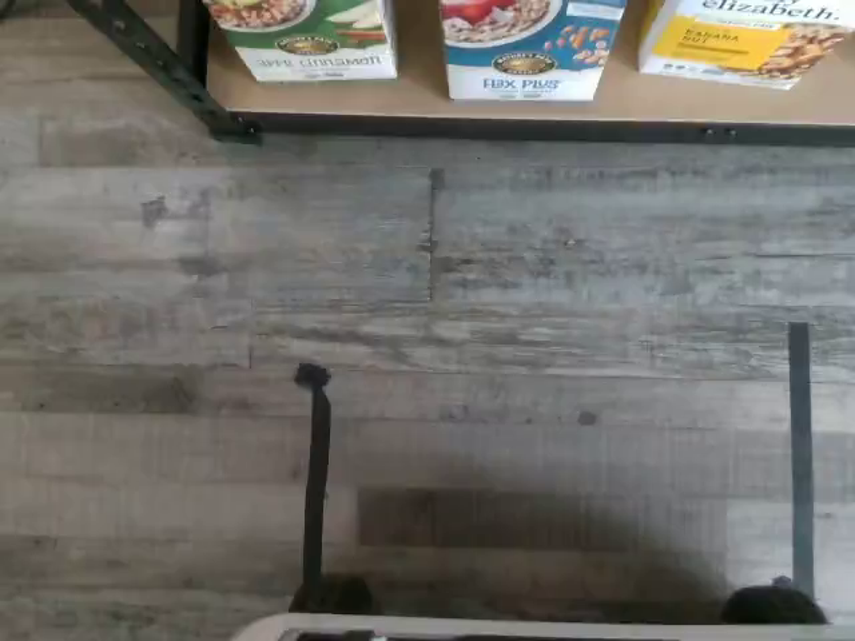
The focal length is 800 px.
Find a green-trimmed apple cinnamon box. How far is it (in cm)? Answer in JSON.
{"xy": [289, 40], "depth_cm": 63.0}
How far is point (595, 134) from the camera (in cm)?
76.0
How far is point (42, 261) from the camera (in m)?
0.821
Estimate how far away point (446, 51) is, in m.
0.617
